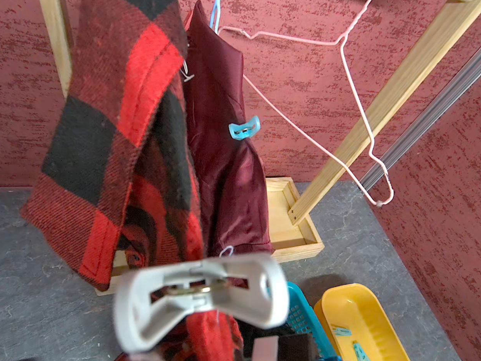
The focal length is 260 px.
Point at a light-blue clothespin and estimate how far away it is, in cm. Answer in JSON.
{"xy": [246, 130], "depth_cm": 25.2}
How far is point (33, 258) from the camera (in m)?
0.557
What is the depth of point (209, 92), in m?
0.280
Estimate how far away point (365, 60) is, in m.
0.578
